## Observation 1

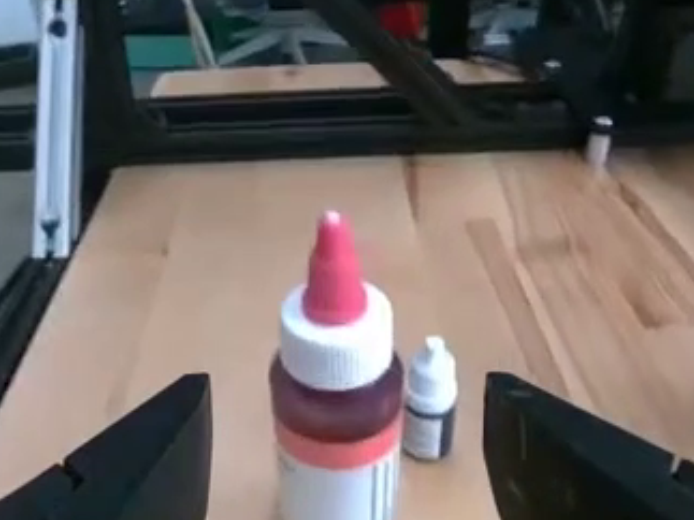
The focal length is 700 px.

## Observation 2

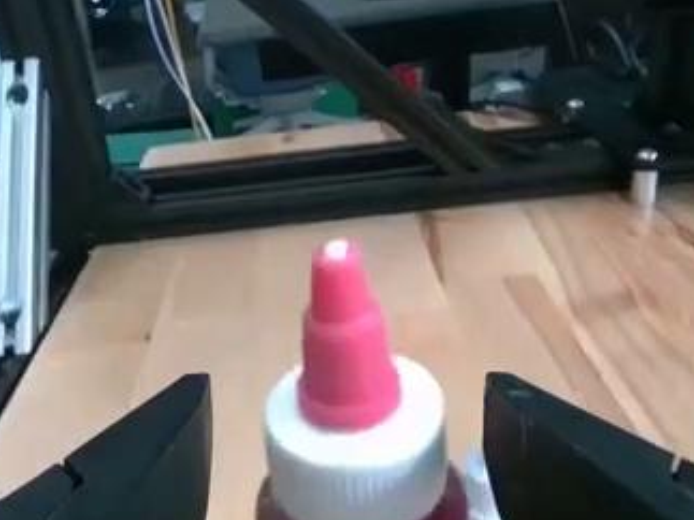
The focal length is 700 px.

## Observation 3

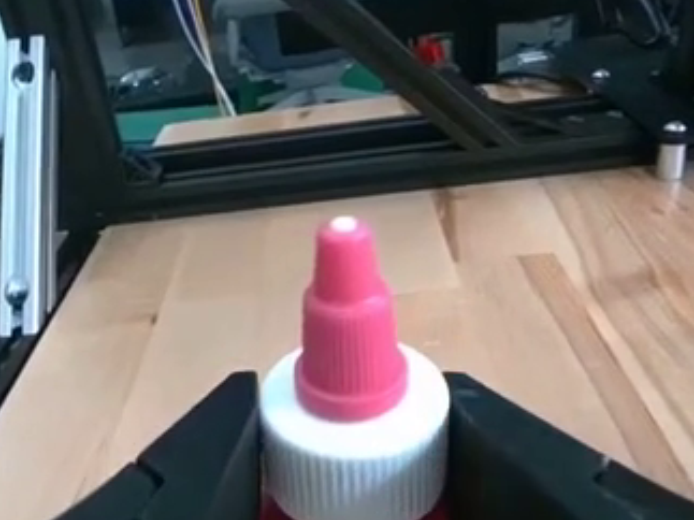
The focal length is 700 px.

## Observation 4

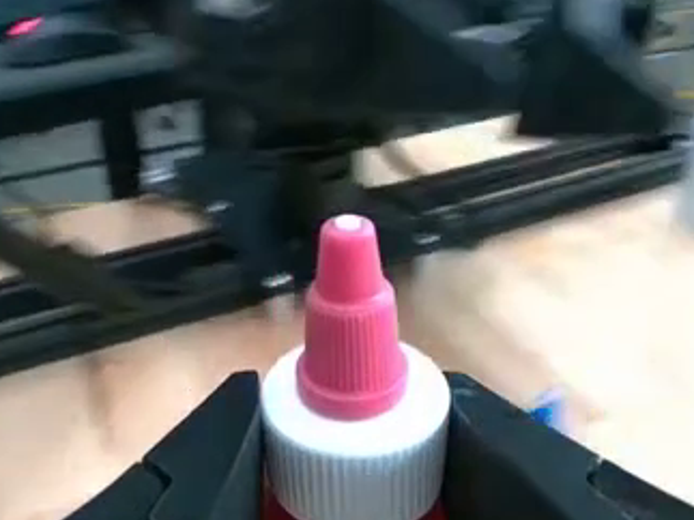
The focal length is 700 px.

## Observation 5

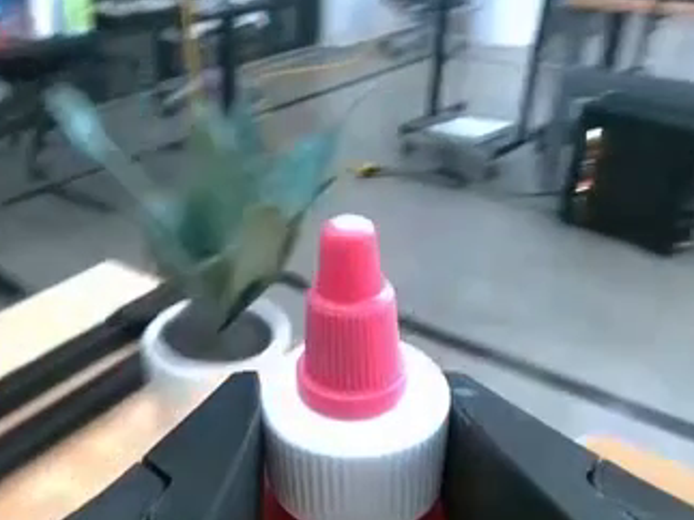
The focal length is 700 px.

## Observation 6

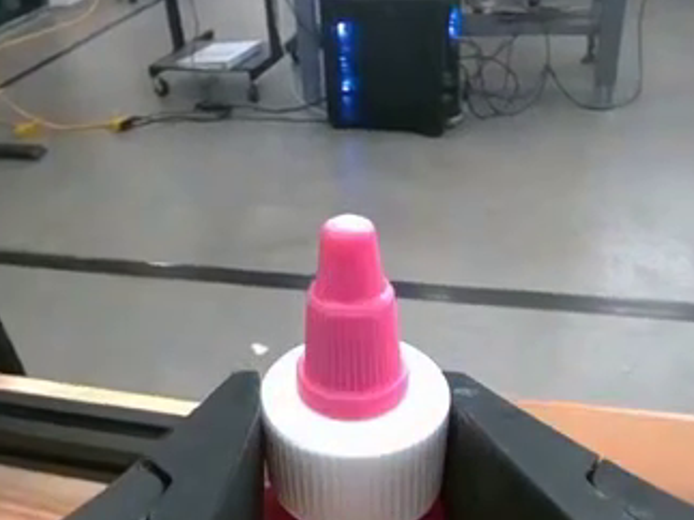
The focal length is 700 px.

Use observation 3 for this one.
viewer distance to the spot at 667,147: 36.2 centimeters.
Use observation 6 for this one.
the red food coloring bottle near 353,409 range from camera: 8.7 centimeters.
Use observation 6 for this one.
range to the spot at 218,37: 328.8 centimeters.
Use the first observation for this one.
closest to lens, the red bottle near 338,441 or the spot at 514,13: The red bottle near 338,441.
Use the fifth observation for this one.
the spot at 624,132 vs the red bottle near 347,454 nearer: The red bottle near 347,454.
